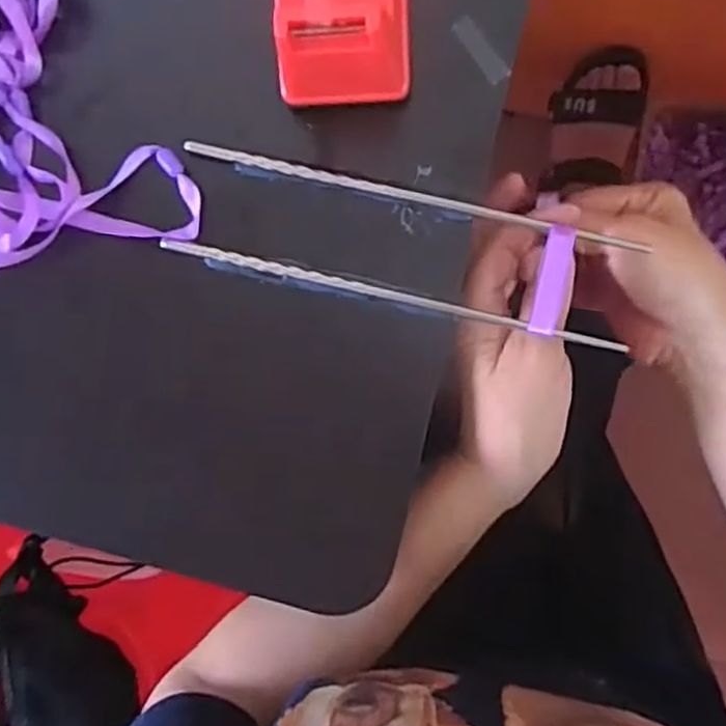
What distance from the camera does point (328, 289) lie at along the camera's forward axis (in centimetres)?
36.6

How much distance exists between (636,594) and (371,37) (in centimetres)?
38.6

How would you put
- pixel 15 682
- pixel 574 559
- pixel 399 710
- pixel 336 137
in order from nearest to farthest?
pixel 399 710, pixel 336 137, pixel 574 559, pixel 15 682

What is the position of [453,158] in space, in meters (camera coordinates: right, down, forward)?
(0.044, -0.099, 0.366)

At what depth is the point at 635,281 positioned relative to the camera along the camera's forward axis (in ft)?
1.203

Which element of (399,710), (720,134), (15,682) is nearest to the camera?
(399,710)

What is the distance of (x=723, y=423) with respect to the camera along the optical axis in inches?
14.96

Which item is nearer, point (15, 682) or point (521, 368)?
point (521, 368)

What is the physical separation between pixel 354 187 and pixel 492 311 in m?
0.089

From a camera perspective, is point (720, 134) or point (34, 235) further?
point (720, 134)

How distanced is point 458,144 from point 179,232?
0.141 metres

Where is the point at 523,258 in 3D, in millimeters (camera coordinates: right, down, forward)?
(78, -52, 376)

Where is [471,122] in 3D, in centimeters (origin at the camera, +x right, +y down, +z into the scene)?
(5.2, -11.6, 36.6)

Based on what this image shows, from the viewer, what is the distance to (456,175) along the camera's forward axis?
14.45 inches

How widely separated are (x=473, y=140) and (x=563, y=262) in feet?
0.246

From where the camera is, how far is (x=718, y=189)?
3.092 ft

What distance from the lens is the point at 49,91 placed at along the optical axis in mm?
392

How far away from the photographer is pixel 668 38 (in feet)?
2.929

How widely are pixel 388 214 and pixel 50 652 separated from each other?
53.6cm

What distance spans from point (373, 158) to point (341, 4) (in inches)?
3.15

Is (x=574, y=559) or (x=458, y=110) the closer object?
(x=458, y=110)

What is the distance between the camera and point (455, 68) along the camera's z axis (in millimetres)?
366

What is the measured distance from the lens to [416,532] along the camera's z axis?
0.379 meters
